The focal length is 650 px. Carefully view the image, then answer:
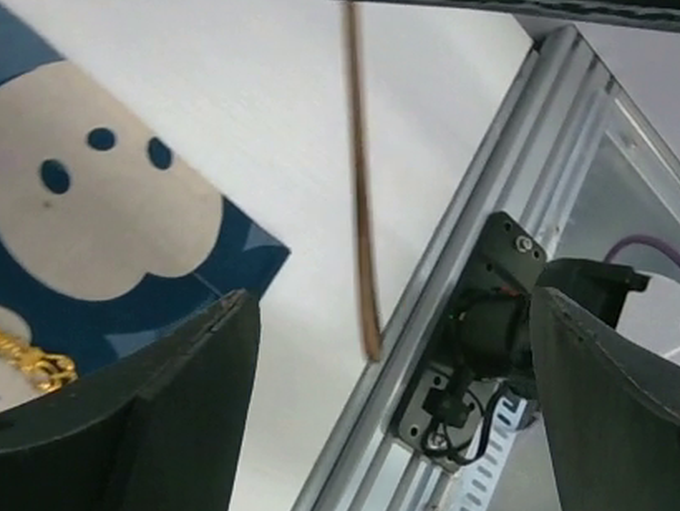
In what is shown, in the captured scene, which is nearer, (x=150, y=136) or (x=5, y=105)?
(x=5, y=105)

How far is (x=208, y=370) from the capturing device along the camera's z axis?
0.115 meters

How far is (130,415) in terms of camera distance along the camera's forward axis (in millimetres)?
85

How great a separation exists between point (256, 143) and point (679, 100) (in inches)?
17.30

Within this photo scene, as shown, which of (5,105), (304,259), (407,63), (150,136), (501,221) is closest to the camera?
(5,105)

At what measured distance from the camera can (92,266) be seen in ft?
1.180

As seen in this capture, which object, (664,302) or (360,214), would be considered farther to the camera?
(360,214)

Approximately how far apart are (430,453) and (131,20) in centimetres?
34.8

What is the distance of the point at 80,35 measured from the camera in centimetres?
36.1

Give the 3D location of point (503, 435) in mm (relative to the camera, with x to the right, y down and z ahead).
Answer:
(132, 145, 521)

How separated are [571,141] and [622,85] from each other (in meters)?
0.105

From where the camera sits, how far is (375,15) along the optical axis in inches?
18.59

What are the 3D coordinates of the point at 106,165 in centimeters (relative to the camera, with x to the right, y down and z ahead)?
(-12.8, -5.0, 36.5)

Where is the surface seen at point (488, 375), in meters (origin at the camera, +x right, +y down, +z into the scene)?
(0.110, 0.088, 0.475)

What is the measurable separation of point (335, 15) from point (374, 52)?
39mm

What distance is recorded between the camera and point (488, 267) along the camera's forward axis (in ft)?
1.681

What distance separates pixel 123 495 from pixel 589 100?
0.613 m

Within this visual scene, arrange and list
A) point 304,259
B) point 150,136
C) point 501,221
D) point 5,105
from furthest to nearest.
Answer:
1. point 501,221
2. point 304,259
3. point 150,136
4. point 5,105

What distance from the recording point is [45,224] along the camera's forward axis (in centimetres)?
34.8

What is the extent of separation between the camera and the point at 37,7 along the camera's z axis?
350 millimetres

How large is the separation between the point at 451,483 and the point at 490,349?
115 millimetres

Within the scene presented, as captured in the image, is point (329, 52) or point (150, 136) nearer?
point (150, 136)

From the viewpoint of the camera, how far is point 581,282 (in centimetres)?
38.6
